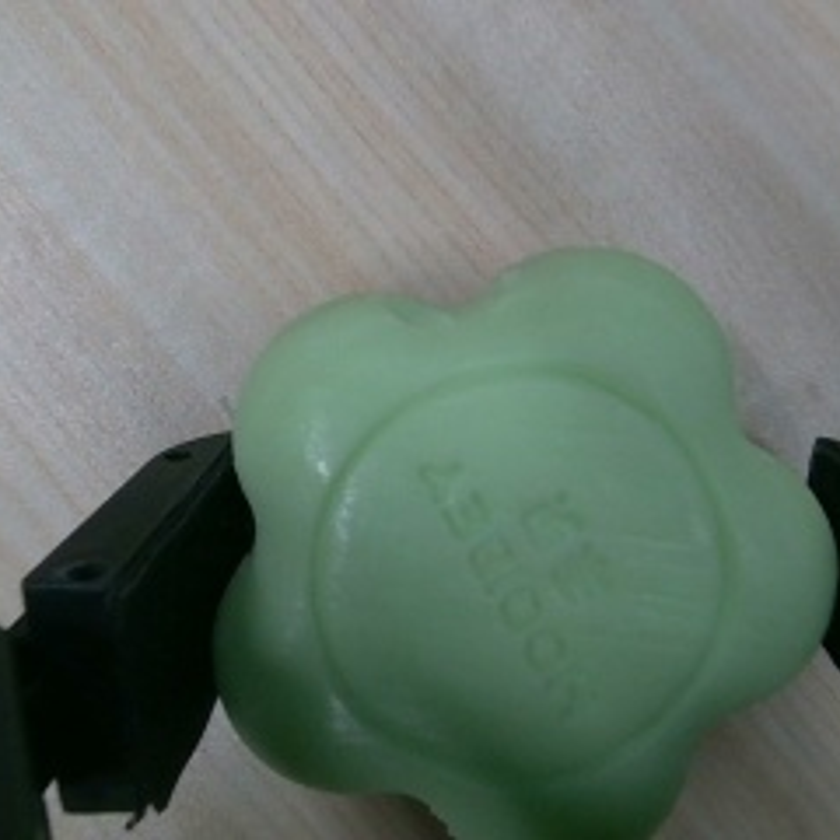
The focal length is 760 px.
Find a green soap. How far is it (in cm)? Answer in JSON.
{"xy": [530, 586], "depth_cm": 6.2}
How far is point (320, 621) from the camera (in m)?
0.063
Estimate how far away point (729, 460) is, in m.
0.066
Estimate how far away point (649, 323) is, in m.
0.066
